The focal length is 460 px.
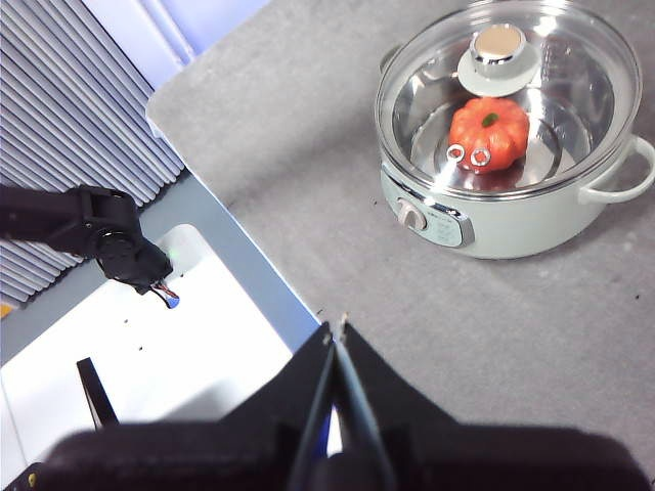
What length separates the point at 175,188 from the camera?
177.8 centimetres

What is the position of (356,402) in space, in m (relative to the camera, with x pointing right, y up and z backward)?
(0.004, -0.032, -0.092)

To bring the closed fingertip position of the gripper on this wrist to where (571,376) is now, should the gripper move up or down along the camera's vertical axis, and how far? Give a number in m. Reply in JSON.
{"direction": "down", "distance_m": 0.100}

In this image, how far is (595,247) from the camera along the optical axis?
0.49m

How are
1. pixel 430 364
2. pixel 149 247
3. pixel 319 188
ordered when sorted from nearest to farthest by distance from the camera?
pixel 430 364 < pixel 149 247 < pixel 319 188

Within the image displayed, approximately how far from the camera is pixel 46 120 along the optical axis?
52.83 inches

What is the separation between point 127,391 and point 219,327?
132 millimetres

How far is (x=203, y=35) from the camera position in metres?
1.45

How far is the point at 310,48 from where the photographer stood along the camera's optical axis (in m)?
0.76

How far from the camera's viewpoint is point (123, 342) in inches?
23.26

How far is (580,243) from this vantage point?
1.619ft

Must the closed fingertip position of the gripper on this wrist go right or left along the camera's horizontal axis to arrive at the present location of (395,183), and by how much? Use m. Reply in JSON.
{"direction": "right", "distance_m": 0.060}

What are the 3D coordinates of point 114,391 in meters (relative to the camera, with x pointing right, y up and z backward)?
(-0.268, -0.179, -0.562)

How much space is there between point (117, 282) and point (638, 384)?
620mm

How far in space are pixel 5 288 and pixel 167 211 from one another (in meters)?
0.60

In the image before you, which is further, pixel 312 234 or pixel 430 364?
pixel 312 234

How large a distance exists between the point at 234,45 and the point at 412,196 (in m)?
0.55

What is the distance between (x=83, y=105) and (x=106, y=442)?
5.160 ft

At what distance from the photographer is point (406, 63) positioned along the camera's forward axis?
20.09 inches

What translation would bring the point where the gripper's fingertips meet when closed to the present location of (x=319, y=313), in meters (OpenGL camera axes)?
(-0.019, -0.056, -0.407)

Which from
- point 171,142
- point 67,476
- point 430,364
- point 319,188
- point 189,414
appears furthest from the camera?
point 171,142

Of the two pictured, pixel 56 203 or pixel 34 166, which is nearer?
pixel 56 203

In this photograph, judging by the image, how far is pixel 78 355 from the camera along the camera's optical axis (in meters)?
0.60

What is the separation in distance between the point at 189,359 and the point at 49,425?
7.55 inches

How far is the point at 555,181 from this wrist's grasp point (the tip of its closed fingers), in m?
0.32

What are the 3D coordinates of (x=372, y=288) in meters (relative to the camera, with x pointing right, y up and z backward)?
(0.042, -0.052, -0.537)
